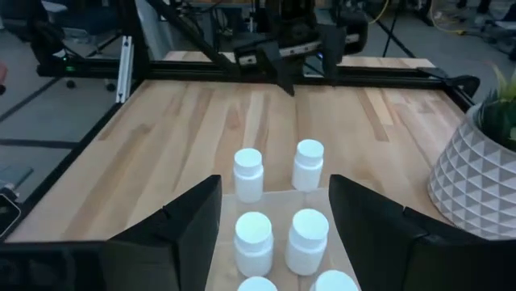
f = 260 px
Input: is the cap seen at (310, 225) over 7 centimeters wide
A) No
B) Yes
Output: A
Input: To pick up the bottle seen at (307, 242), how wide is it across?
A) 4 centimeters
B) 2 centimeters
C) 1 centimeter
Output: A
